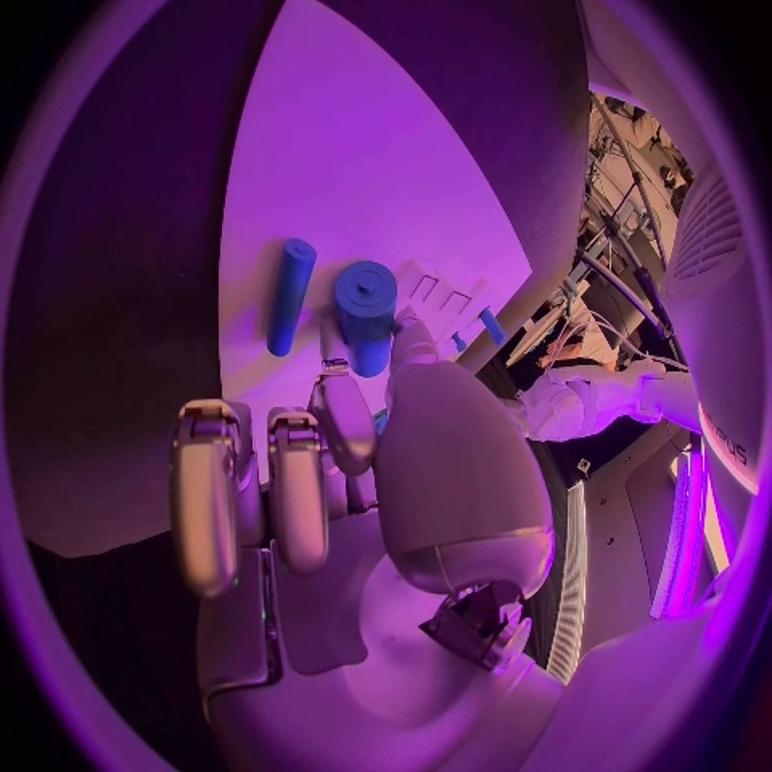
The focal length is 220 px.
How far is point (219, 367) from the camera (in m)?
0.108
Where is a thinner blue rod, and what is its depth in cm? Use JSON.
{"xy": [290, 296], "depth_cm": 8.7}
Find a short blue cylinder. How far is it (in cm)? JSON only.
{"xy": [365, 307], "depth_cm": 10.4}
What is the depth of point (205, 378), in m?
0.107
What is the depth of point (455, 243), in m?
0.143
